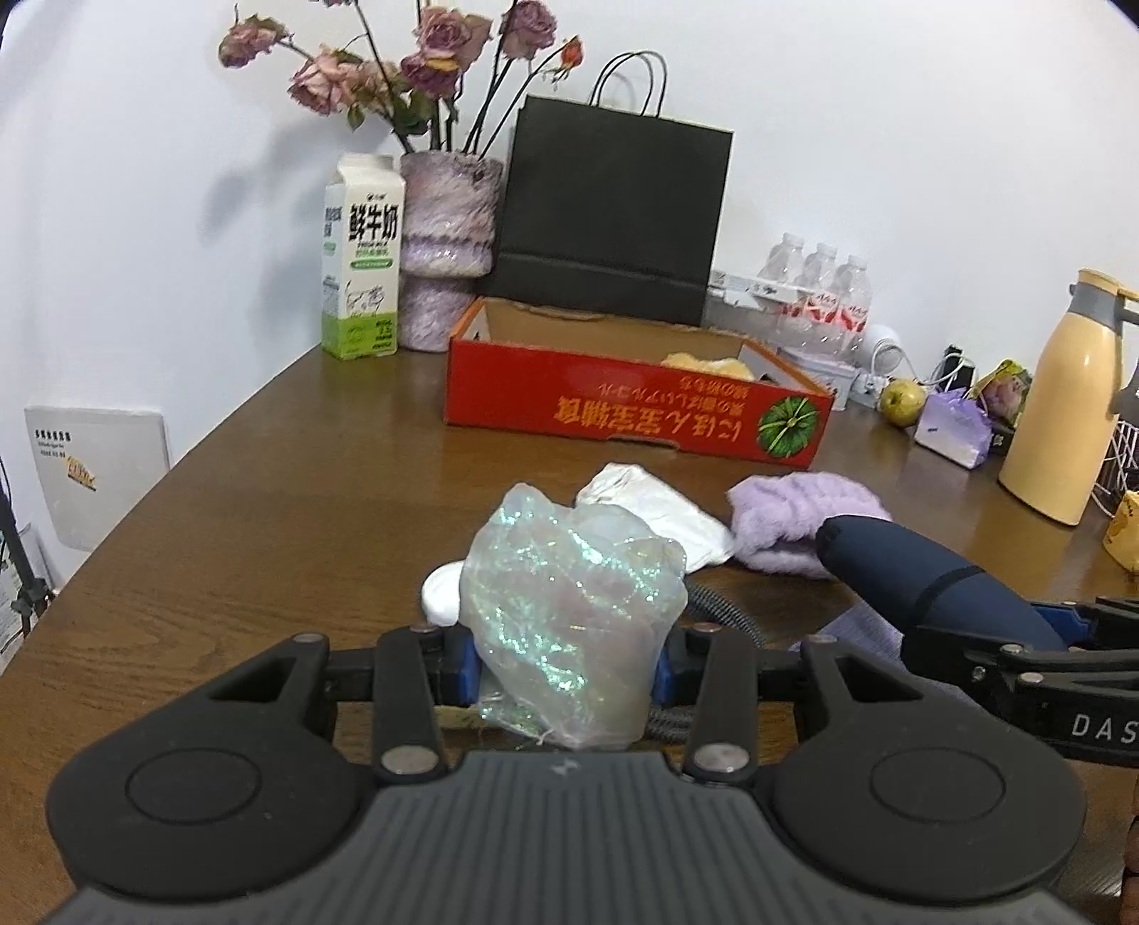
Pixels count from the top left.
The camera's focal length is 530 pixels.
Prompt: Is the green fruit located at [903, 401] farther from the left or right edge of the photo?
Response: Left

Prompt: With col = int(2 * x / width), which index would the green fruit located at [903, 401] get, column 0 or column 1?
Response: Column 1

